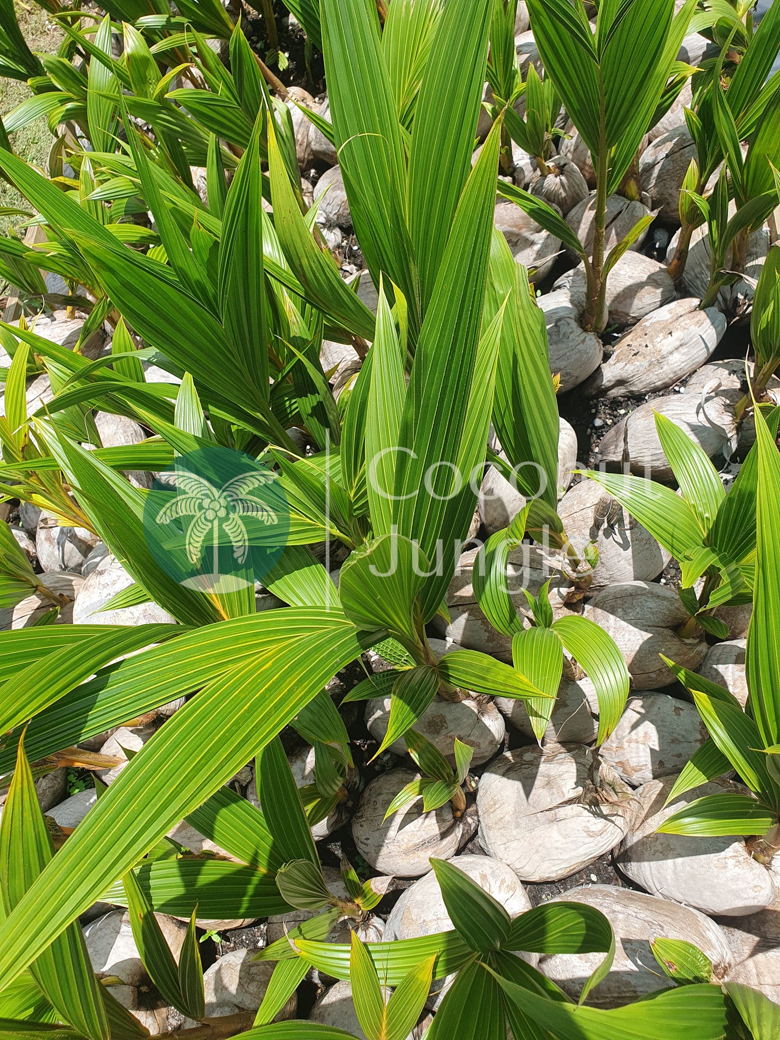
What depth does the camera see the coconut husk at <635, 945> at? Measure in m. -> It's 0.941 m away.
